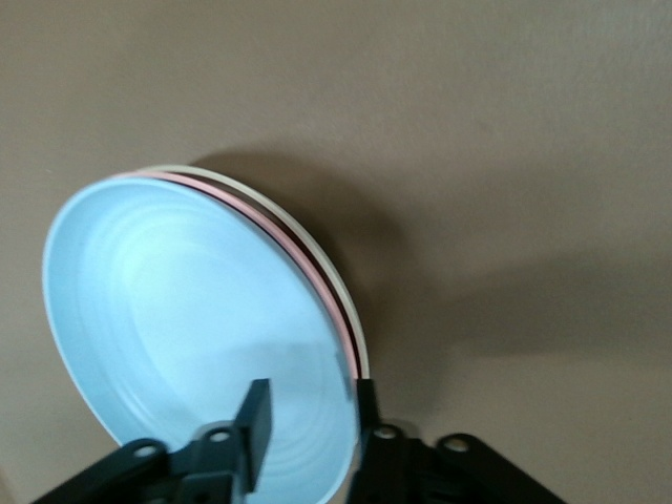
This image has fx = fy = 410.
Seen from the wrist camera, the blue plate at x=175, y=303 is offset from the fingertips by 77 millimeters to the left.
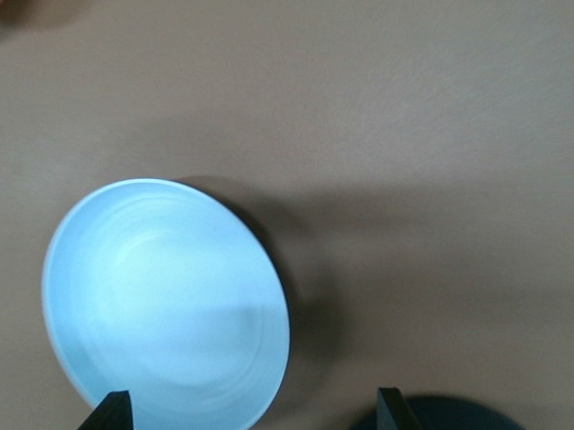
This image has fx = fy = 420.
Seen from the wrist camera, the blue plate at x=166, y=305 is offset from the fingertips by 76 millimeters to the left.
